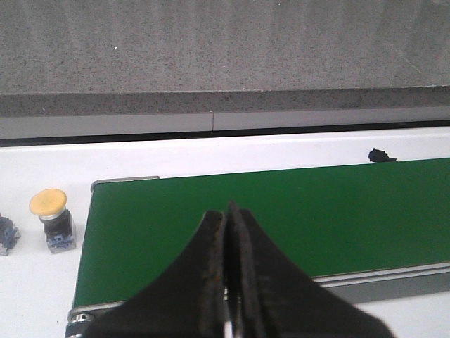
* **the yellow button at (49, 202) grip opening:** 3.7 centimetres
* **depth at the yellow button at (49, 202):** 38.1 centimetres
